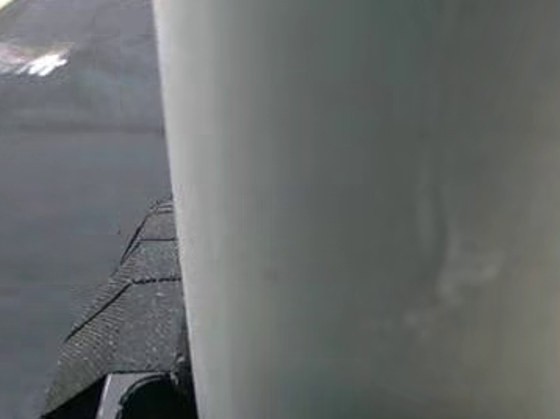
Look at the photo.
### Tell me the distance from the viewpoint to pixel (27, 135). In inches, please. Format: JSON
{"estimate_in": 22.9}

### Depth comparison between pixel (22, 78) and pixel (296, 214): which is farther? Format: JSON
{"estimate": "pixel (22, 78)"}

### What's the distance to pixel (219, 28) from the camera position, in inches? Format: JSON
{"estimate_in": 1.8}

